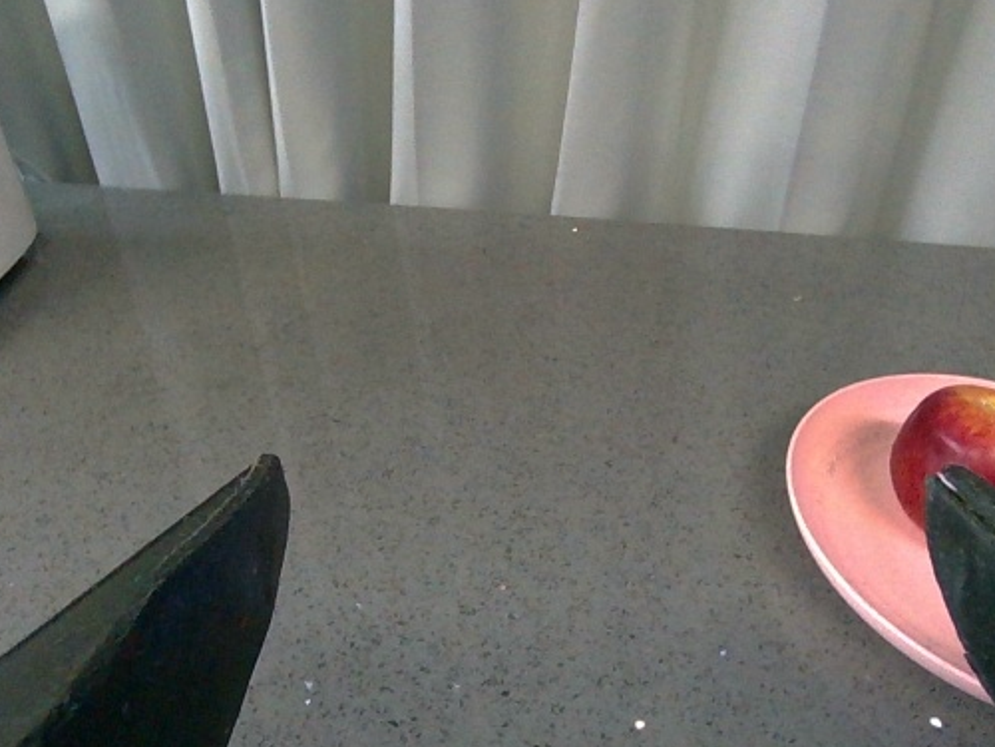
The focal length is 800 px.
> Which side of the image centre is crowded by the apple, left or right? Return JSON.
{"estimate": "right"}
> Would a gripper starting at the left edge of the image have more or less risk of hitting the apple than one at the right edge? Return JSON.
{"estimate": "less"}
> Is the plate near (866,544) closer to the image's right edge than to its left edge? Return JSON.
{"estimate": "yes"}
